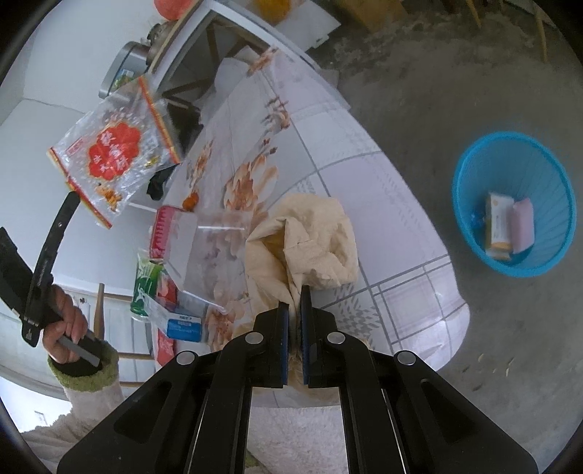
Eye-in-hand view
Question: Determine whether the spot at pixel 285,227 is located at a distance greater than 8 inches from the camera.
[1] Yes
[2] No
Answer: 2

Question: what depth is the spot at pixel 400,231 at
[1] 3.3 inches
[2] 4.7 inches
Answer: 2

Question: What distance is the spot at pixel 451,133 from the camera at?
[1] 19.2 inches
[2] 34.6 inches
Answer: 1

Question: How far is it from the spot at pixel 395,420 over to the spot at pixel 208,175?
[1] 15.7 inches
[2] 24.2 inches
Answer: 1

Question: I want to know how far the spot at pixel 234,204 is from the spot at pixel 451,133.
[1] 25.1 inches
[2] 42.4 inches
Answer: 1

